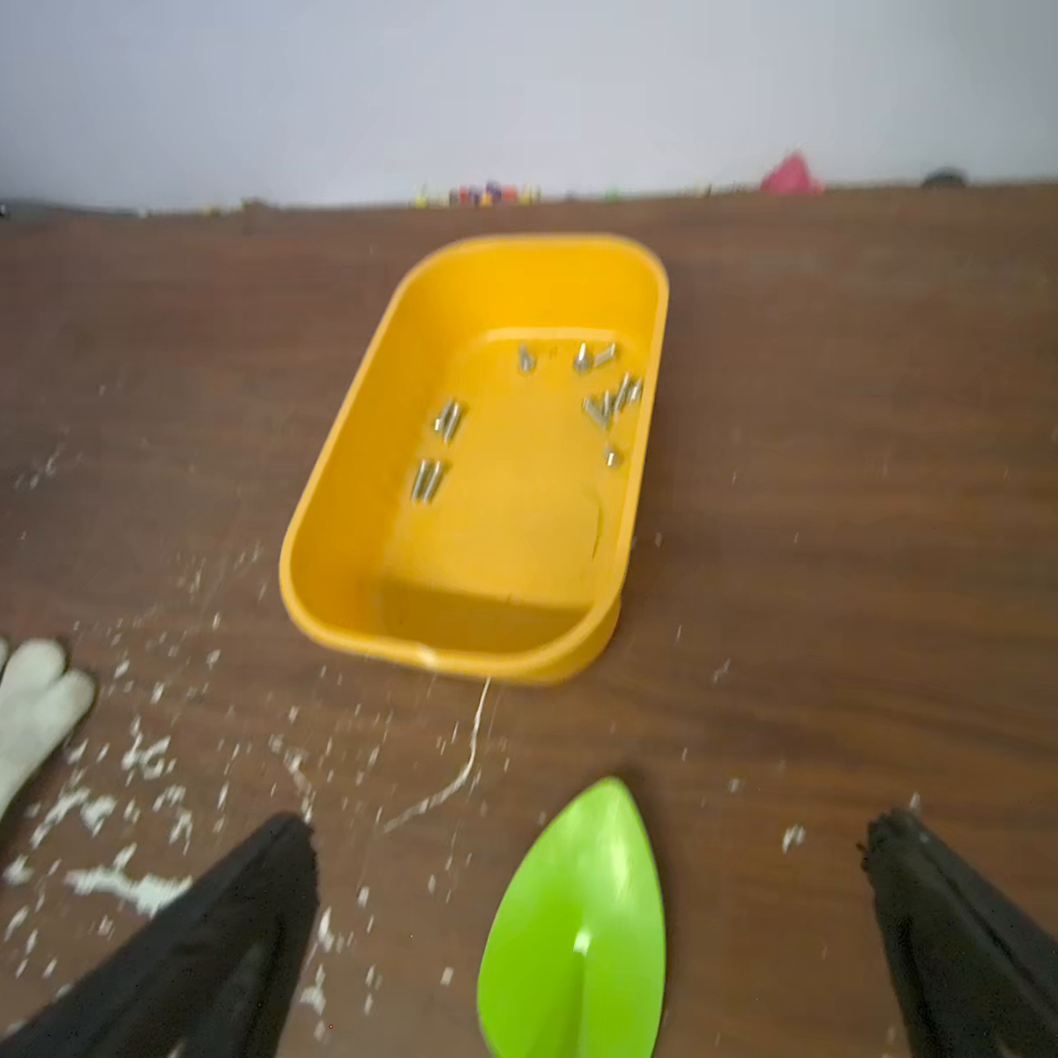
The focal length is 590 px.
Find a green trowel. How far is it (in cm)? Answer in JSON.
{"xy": [572, 964], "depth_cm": 24.1}
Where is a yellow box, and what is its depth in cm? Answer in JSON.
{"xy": [472, 582], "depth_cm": 33.0}
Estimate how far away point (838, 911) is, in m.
0.24
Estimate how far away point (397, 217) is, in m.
0.52
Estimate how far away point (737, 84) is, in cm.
40.6
